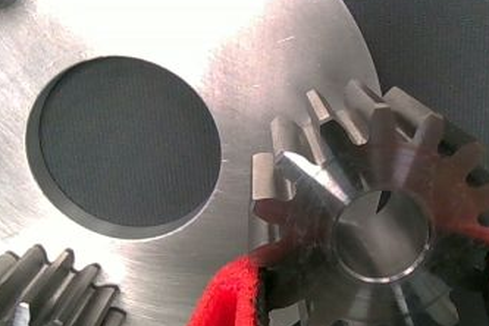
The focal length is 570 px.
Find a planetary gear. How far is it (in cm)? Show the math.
Position in the image: (373, 193)
Opposite edges: (257, 154), (462, 279)
Apparent size = √((462 − 257)² + (279 − 154)²) = 240 px
True size ≈ 3.9 cm
Distance = focal length × true size / apparent size = 570 × 3.9 / 240 = 9.3 cm
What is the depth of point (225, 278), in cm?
8.4
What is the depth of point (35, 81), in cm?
13.5
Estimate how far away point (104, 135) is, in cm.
14.6
